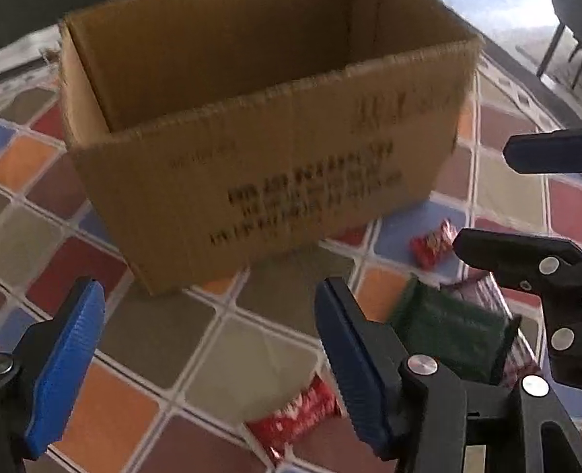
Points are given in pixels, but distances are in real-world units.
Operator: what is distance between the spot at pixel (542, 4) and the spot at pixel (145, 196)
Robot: 296.5 cm
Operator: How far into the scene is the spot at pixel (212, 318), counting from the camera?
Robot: It's about 27.3 cm away.
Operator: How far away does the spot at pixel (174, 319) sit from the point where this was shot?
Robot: Its depth is about 27.1 cm.
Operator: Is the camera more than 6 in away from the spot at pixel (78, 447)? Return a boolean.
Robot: True
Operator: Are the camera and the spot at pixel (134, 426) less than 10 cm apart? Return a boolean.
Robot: False
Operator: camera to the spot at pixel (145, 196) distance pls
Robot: I'd estimate 18.8 cm.
